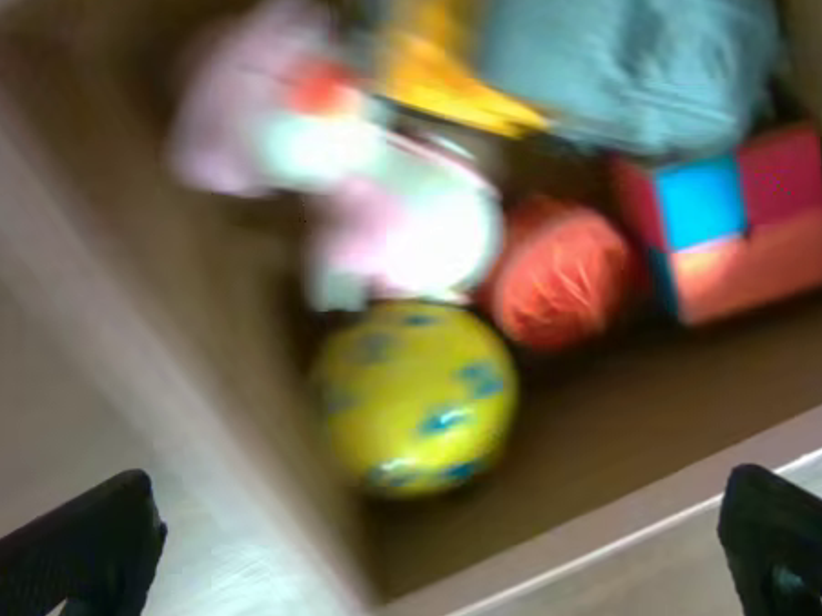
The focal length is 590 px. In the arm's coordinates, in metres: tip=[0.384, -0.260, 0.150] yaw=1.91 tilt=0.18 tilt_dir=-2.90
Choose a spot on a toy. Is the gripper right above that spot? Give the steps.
Toy: at (726, 214)
Going straight down, the gripper lands at: (440, 306)
Gap right in the image ≈ 0.088 m
Gap up in the image ≈ 0.031 m
Image right, in the arm's axes = (cos(yaw), sin(yaw)) = (cos(1.91), sin(1.91)) = (-0.333, 0.943)
Image up, in the arm's axes = (-sin(yaw), cos(yaw)) = (-0.943, -0.333)
Move = gap right · image right + gap up · image up = 0.088 · (-0.333, 0.943) + 0.031 · (-0.943, -0.333) = (-0.059, 0.073) m
Goal = tip + move = (0.384, -0.260) + (-0.059, 0.073) = (0.325, -0.187) m
Distance to move = √((-0.059)² + 0.073²) = 0.094 m
Lined up (within 0.02 m)? 0.094 ≥ 0.02, so no
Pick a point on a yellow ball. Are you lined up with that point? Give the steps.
Yellow ball: at (414, 370)
Going straight down, the gripper lands at: (440, 306)
Gap right in the image ≈ -0.008 m
Gap up in the image ≈ -0.016 m
Image right, in the arm's axes = (cos(yaw), sin(yaw)) = (cos(1.91), sin(1.91)) = (-0.333, 0.943)
Image up, in the arm's axes = (-sin(yaw), cos(yaw)) = (-0.943, -0.333)
Move = gap right · image right + gap up · image up = -0.008 · (-0.333, 0.943) + (-0.016) · (-0.943, -0.333) = (0.018, -0.002) m
Goal = tip + move = (0.384, -0.260) + (0.018, -0.002) = (0.402, -0.262) m
Distance to move = √(0.018² + (-0.002)²) = 0.018 m
Lined up (within 0.02 m)? 0.018 < 0.02, so yes
